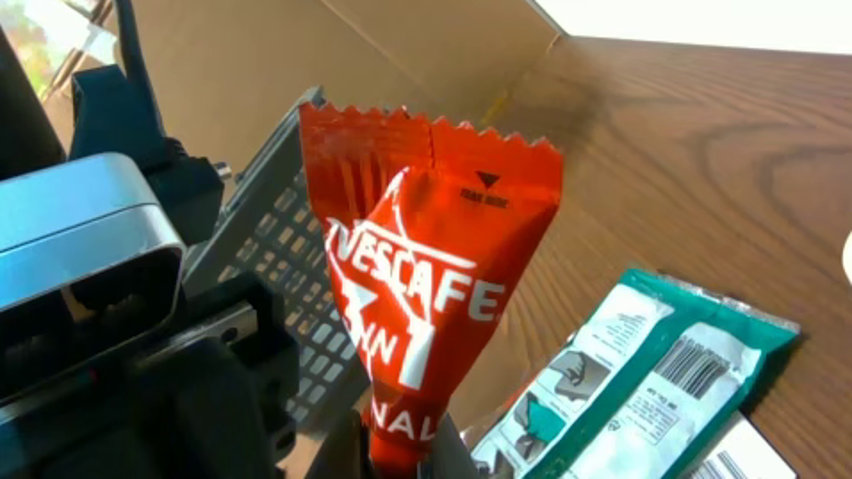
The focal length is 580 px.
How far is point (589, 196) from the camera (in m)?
0.605
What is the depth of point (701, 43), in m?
0.621
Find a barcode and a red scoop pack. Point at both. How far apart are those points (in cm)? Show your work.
Barcode: at (692, 365), depth ≈ 35.5 cm
Red scoop pack: at (434, 193), depth ≈ 7.7 cm
Gap across the image ≈ 20.2 cm
Depth gap = 35.5 − 7.7 = 27.8 cm
Distance = √(gap across the image² + depth gap²) = √(20.2² + 27.8²) = 34.4 cm
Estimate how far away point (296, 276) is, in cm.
68.5
